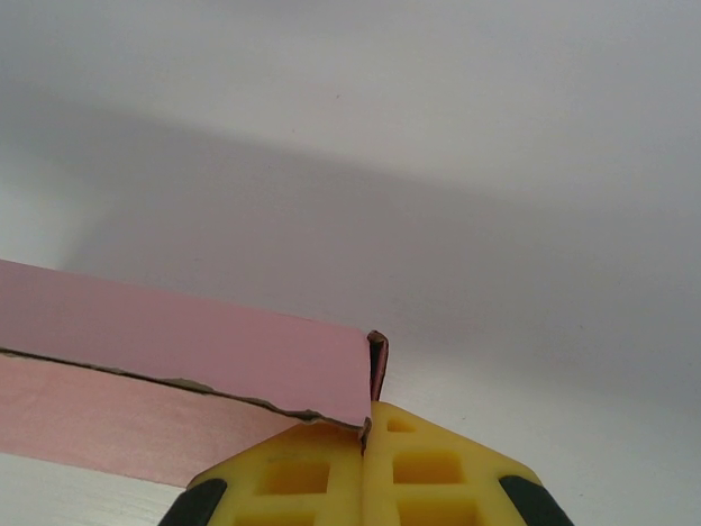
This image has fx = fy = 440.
sensor-to-point (218, 82) distance = 0.235 metres
point (303, 143)–point (252, 239) distance = 0.057 metres
est. distance point (490, 132) to point (347, 67) = 0.084 metres
camera range to point (303, 143) = 0.226 metres
point (252, 239) distance from viewpoint = 0.213 metres
range to point (495, 205) = 0.218 metres
